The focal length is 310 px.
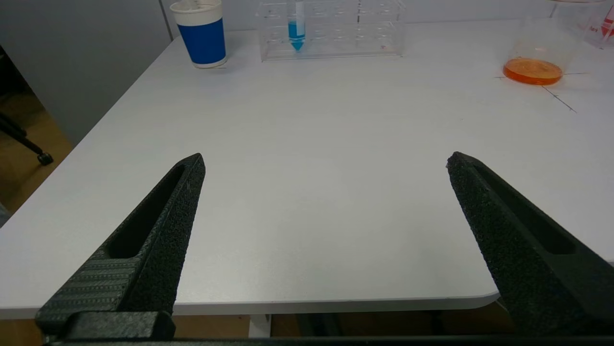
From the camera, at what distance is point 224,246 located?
0.829 feet

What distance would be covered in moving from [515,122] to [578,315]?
359 millimetres

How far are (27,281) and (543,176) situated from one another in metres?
0.454

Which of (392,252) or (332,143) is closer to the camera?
(392,252)

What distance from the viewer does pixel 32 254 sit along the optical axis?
0.845 ft

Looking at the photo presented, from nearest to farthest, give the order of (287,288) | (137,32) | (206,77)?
(287,288), (206,77), (137,32)

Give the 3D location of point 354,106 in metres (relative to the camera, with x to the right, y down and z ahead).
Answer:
(0.066, -0.083, 0.400)

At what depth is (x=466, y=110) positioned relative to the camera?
379 mm

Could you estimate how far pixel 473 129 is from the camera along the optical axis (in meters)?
0.348

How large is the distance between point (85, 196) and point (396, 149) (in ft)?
1.053

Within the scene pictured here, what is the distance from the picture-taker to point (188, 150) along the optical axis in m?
0.351

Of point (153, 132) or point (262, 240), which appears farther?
point (153, 132)

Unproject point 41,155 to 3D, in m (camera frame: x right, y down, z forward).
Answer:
(-1.352, -0.078, 1.579)

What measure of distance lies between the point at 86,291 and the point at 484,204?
0.355ft

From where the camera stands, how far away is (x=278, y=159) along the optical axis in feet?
1.085

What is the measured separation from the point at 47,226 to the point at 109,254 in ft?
0.916

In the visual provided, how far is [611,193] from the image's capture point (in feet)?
0.884

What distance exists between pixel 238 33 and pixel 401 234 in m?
0.547

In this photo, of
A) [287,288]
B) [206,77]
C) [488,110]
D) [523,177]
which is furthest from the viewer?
[206,77]

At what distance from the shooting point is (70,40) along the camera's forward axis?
724 millimetres

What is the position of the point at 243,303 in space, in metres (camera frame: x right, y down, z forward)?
(-0.042, 0.093, 0.217)

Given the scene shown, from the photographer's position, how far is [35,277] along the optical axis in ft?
0.794

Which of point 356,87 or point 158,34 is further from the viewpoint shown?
point 158,34
